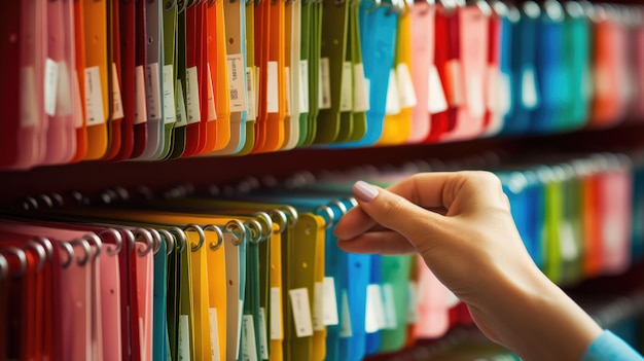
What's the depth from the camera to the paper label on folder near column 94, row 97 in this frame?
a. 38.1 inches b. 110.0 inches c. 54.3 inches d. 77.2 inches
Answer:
a
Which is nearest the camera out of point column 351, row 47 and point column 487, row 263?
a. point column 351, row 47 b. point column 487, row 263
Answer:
b
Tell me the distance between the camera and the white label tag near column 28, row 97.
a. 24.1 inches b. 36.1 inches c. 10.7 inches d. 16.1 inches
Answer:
b
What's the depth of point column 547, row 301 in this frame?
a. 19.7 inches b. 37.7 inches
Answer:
b
